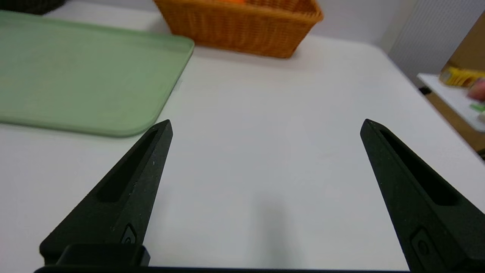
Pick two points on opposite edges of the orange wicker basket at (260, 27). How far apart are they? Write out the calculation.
Actual size ≈ 23.9 cm
Opposite edges: (170, 29), (310, 29)
Apparent size = 310 − 170 = 140 px
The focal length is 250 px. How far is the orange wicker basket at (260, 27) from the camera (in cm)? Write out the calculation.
Distance = focal length × actual size / apparent size = 250 × 23.9 / 140 = 42.7 cm
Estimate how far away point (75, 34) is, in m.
0.397
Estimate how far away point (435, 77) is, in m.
1.057
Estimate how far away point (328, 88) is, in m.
0.400
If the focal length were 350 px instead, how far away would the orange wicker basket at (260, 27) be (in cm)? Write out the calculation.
Distance = focal length × actual size / apparent size = 350 × 23.9 / 140 = 59.8 cm
